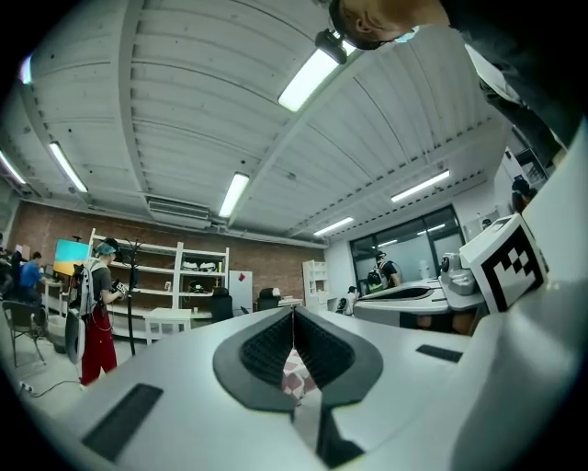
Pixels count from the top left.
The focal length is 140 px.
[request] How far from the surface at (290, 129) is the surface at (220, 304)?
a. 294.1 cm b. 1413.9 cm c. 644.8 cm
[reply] a
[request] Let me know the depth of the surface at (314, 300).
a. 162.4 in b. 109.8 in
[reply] a
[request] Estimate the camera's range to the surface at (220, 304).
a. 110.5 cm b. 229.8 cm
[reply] b
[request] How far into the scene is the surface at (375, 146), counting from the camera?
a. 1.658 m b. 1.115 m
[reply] a
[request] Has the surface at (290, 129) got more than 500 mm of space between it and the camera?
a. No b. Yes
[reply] b
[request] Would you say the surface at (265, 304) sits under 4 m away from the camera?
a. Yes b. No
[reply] a
